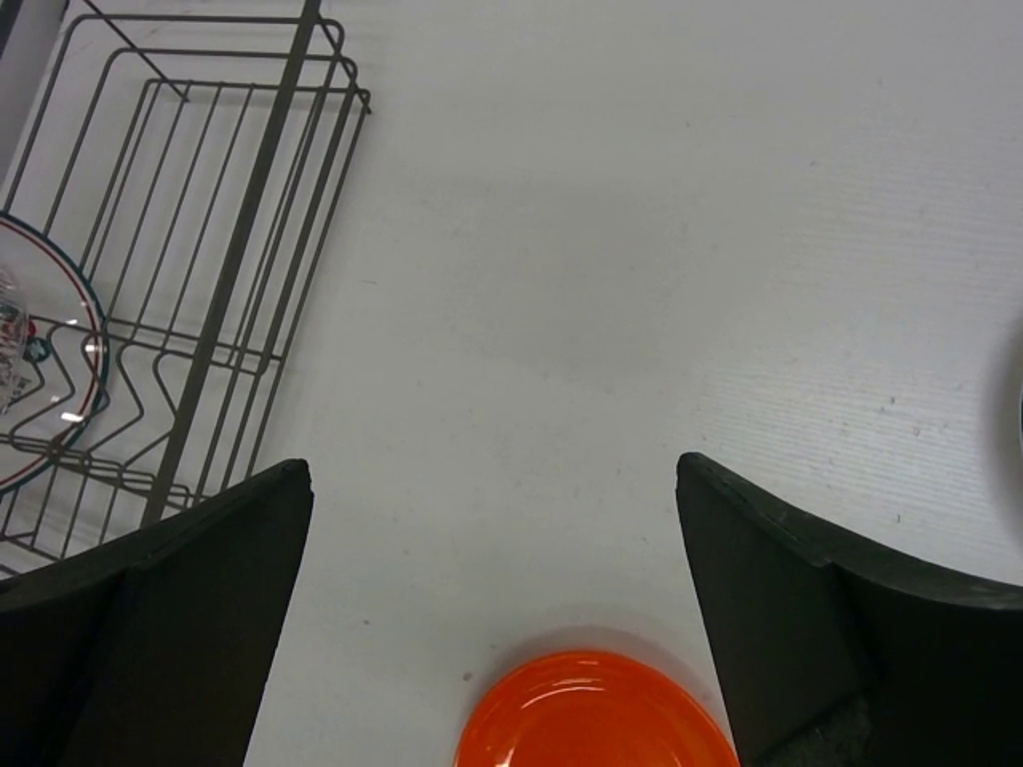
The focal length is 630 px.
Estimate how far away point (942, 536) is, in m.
0.300
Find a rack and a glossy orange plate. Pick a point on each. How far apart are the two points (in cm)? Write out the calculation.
Rack: at (192, 274), depth ≈ 46.4 cm
Glossy orange plate: at (592, 716), depth ≈ 32.4 cm
Offset in the image plane ≈ 37.7 cm
Depth offset = 46.4 − 32.4 = 14.0 cm
Total distance = √(offset in the image plane² + depth offset²) = √(37.7² + 14.0²) = 40.2 cm
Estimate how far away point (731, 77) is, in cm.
37.5
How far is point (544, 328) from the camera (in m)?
0.379
